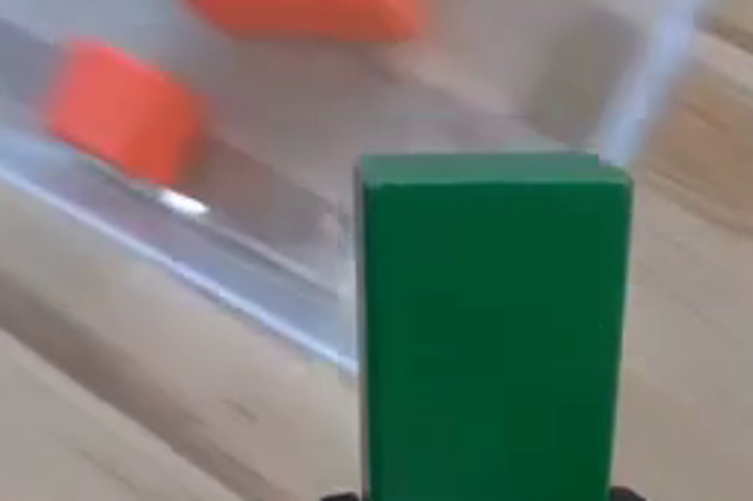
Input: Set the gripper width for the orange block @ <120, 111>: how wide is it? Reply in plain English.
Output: In reality, the orange block @ <120, 111> is 2.9 cm wide.
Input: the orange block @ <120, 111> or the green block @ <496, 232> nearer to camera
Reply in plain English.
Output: Looking at the orange block @ <120, 111> and the green block @ <496, 232>, the camera sits closer to the green block.
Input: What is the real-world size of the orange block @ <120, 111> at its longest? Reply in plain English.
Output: The real-world length of the orange block @ <120, 111> comes to approximately 4.4 cm.
